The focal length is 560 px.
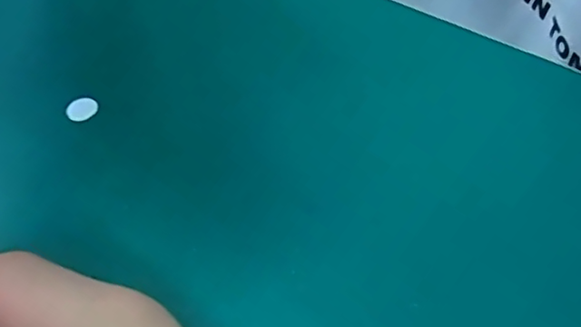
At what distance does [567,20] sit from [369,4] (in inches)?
3.47

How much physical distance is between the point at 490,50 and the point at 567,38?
57 mm

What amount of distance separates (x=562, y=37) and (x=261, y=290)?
6.78 inches

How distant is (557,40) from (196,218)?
175 mm

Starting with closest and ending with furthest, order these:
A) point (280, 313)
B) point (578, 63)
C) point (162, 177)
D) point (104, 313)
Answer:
1. point (104, 313)
2. point (280, 313)
3. point (162, 177)
4. point (578, 63)

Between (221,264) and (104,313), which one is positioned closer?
(104,313)

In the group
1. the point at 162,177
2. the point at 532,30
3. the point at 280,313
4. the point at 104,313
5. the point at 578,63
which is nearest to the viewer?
the point at 104,313

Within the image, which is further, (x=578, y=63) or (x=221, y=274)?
(x=578, y=63)

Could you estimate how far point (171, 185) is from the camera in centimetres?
19.2

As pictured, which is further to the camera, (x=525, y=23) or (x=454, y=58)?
(x=525, y=23)

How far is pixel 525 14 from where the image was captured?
26.7 centimetres

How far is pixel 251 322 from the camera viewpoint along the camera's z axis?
169 mm

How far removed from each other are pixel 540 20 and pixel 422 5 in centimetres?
5.7

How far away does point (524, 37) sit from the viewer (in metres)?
0.278

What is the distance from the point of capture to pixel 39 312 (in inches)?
4.11

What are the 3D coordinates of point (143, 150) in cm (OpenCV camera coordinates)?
(-5.0, -0.5, 19.3)

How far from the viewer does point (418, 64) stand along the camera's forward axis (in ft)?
0.702

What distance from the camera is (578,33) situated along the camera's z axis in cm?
23.2

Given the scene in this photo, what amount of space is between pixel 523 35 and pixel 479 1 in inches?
1.08

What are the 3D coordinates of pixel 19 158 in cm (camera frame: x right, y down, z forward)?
(-8.6, -0.2, 17.9)

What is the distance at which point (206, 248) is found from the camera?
0.607 ft

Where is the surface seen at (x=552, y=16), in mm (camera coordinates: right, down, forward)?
(116, -65, 250)

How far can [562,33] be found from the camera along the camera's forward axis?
243mm
